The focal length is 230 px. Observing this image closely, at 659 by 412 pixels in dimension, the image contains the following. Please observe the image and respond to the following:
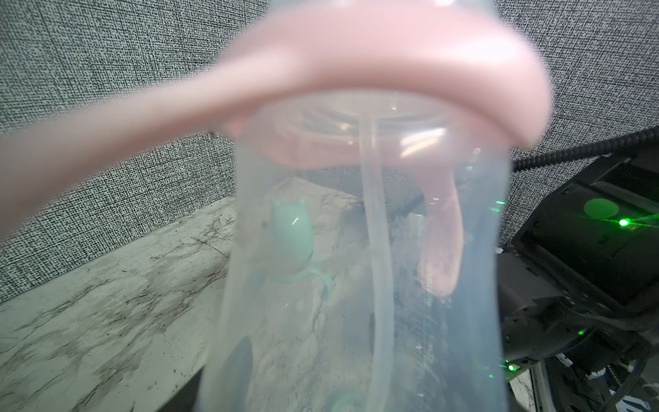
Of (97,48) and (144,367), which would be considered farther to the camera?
(97,48)

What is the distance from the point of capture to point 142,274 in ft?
1.26

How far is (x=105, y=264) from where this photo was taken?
1.281 feet

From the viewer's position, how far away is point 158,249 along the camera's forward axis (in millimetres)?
432

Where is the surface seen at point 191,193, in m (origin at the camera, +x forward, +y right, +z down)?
(0.554, -0.351, -0.036)

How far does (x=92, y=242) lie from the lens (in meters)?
0.41

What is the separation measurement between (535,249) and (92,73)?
2.017ft

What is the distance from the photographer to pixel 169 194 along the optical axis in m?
0.51

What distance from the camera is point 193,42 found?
0.47m

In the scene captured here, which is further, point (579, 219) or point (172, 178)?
point (172, 178)

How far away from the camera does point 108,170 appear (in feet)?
1.36

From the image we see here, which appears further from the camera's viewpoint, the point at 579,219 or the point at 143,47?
the point at 143,47

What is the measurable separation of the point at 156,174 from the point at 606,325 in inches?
25.93

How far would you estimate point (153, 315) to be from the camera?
33.3 cm

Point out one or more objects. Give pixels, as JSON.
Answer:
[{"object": "clear straw", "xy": [374, 249]}]

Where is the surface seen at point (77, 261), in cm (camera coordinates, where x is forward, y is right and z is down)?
(40.3, -45.6, 8.5)

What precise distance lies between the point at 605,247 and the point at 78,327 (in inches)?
21.68

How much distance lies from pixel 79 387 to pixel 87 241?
0.25 m
